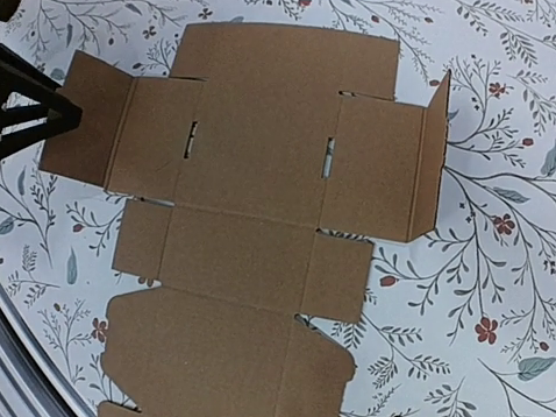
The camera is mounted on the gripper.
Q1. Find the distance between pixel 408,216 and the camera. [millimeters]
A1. approximately 259 mm

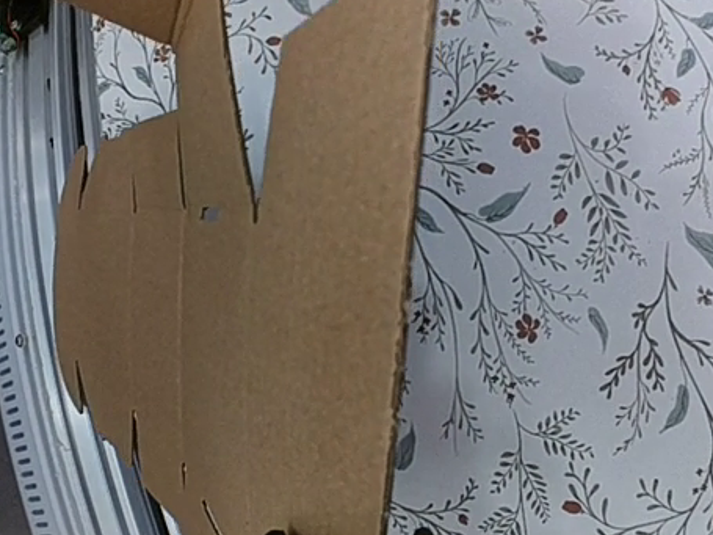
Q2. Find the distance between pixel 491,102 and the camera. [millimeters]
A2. approximately 293 mm

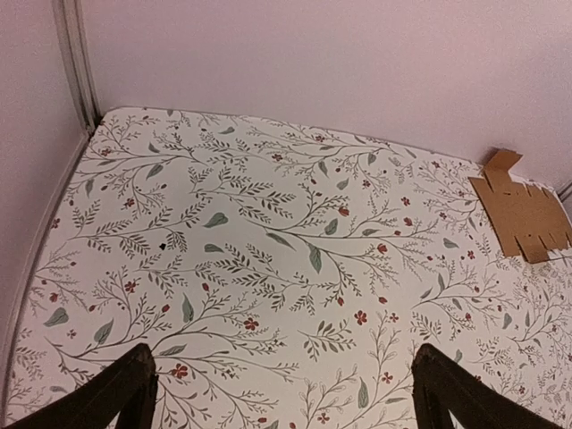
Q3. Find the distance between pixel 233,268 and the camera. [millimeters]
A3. approximately 339 mm

